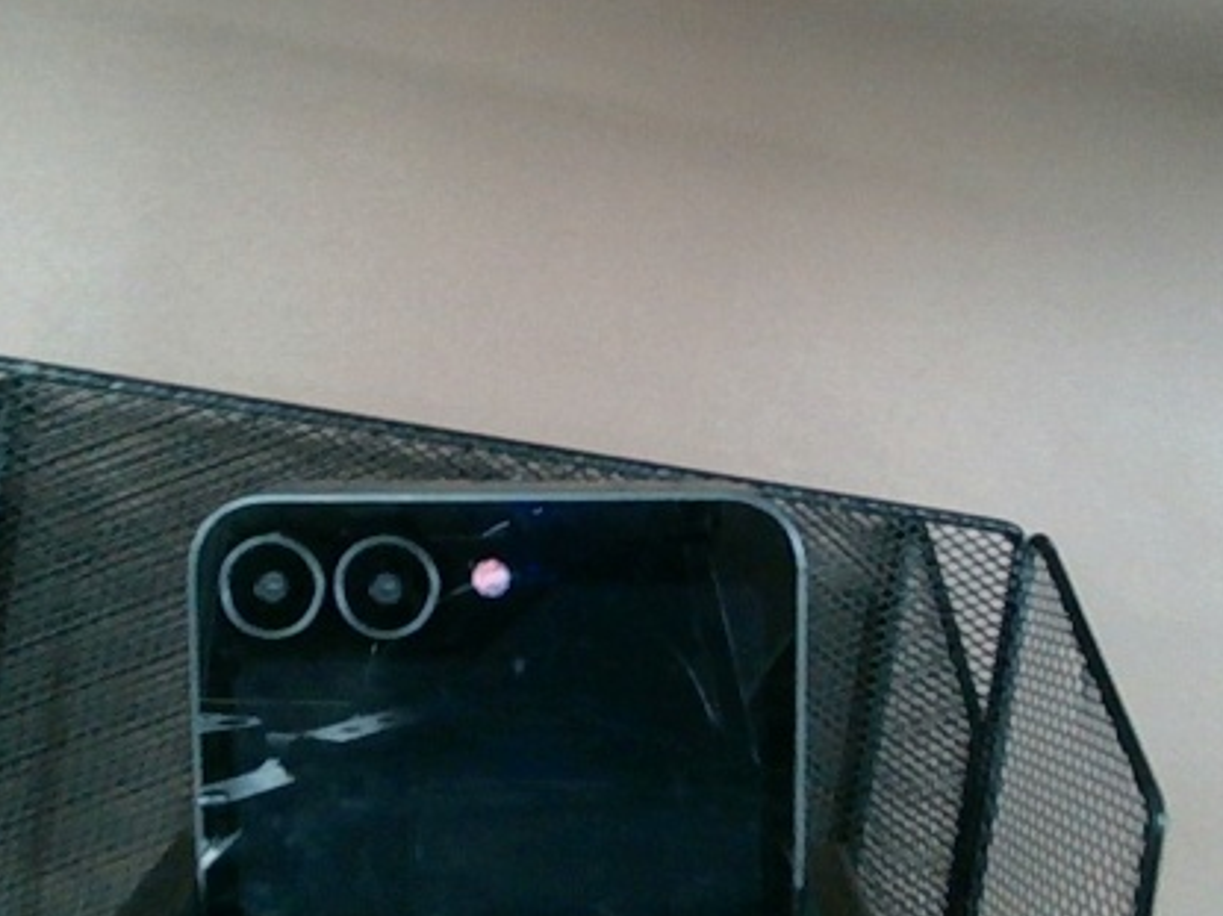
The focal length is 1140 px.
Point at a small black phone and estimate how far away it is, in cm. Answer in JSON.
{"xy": [499, 717], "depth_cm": 13.4}
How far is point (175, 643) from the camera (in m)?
0.290
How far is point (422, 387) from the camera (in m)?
0.301
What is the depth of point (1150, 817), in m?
0.203
